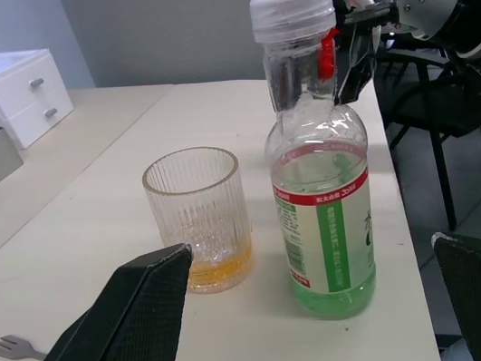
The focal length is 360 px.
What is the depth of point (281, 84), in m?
0.182
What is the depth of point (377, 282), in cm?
28.1
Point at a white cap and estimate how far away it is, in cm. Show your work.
Position in the image: (278, 20)
Opposite edges: (252, 22), (335, 22)
Apparent size = 335 − 252 = 83 px
Actual size ≈ 3.9 cm
Depth = focal length × actual size / apparent size = 360 × 3.9 / 83 = 16.9 cm
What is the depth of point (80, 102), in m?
0.691
